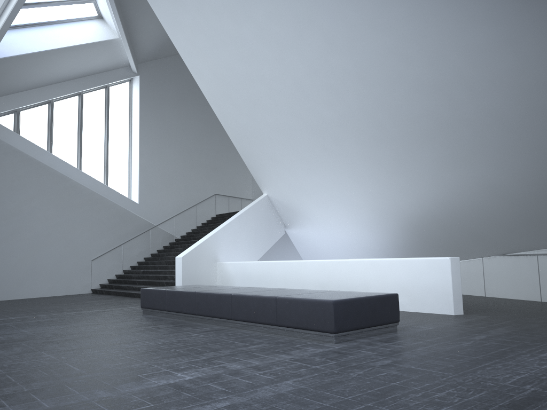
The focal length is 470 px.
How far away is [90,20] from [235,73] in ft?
26.4

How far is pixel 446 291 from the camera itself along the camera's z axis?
9.08 m

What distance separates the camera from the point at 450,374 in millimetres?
4504

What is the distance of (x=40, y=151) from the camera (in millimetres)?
17197

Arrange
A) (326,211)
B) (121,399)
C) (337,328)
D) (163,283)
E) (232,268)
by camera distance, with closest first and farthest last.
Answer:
(121,399)
(337,328)
(232,268)
(163,283)
(326,211)

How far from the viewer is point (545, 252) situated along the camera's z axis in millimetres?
11019

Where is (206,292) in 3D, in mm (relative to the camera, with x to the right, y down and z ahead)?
(-1206, 1584, 8592)

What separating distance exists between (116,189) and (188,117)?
18.5ft

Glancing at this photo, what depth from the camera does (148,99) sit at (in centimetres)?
2181

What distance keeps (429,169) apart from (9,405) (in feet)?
32.3

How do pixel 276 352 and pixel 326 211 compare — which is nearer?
pixel 276 352

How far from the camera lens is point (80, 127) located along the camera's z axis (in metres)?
19.3

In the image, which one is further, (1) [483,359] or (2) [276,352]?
(2) [276,352]

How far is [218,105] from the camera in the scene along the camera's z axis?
1549 centimetres

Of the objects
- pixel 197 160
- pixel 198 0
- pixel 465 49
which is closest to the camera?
pixel 465 49

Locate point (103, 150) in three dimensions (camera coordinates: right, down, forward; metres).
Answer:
(-7.26, -2.31, 20.22)

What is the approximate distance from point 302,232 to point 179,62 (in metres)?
10.9

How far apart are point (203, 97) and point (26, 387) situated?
22.0 metres

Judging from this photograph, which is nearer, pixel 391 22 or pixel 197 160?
pixel 391 22

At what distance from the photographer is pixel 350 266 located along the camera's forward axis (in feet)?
35.9

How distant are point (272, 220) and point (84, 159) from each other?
319 inches

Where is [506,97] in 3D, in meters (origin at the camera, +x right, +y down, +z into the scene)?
(4.16, -1.91, 8.46)

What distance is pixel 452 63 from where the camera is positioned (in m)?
8.59
